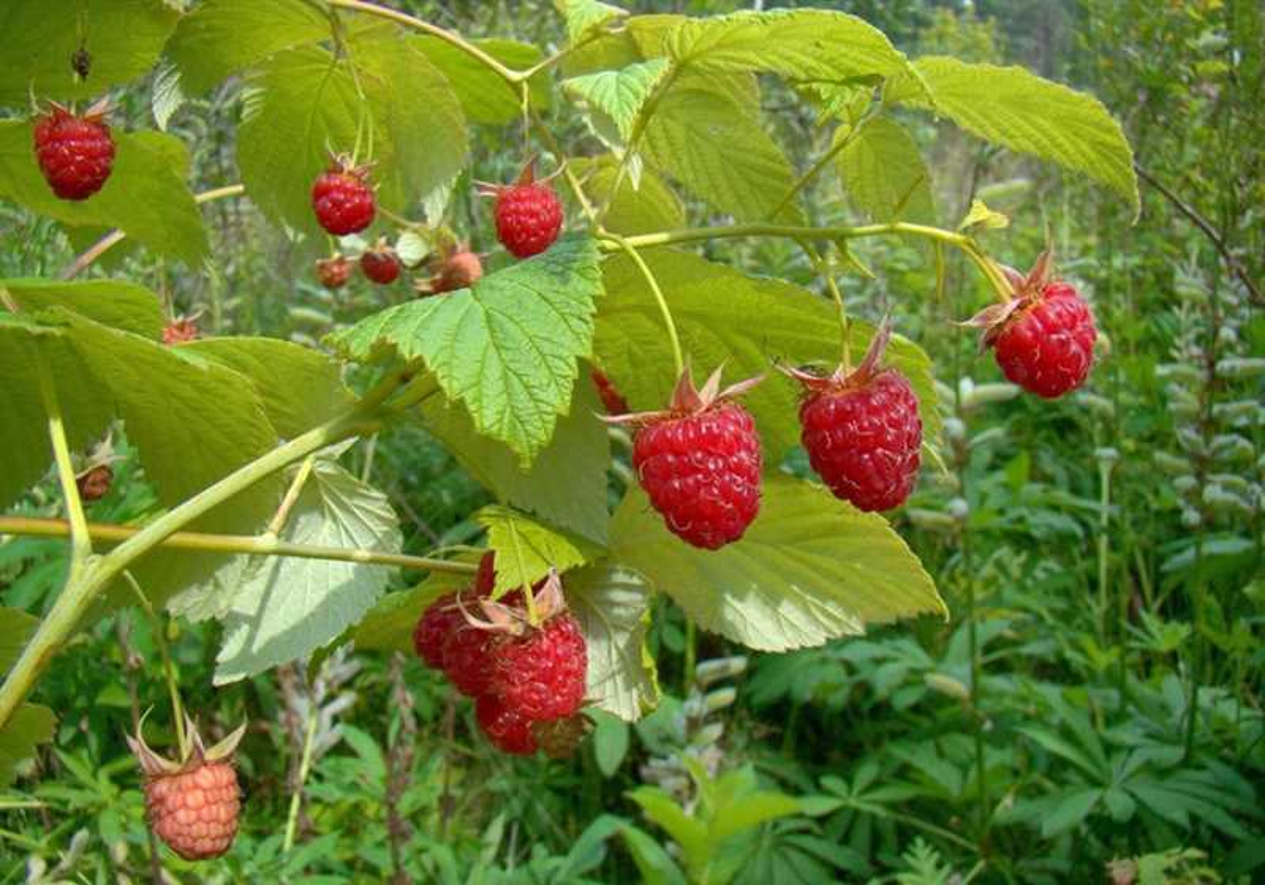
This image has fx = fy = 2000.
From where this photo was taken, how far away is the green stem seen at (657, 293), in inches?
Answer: 10.4 inches
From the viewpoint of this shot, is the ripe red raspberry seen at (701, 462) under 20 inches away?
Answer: yes
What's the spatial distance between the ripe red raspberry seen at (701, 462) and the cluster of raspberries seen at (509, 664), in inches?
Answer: 1.5 inches
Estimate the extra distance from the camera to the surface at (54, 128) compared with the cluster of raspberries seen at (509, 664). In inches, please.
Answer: 1.6 inches
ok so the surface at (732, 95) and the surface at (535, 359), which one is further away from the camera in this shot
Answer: the surface at (732, 95)
